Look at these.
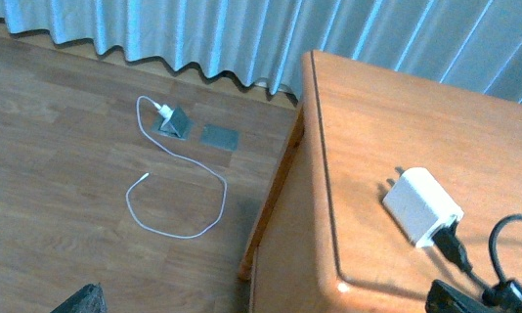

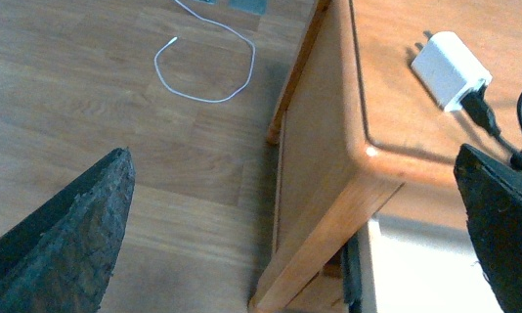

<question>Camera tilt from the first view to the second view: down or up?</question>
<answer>down</answer>
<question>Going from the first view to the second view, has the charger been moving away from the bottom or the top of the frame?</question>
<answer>the bottom</answer>
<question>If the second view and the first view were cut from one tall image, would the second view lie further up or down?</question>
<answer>down</answer>
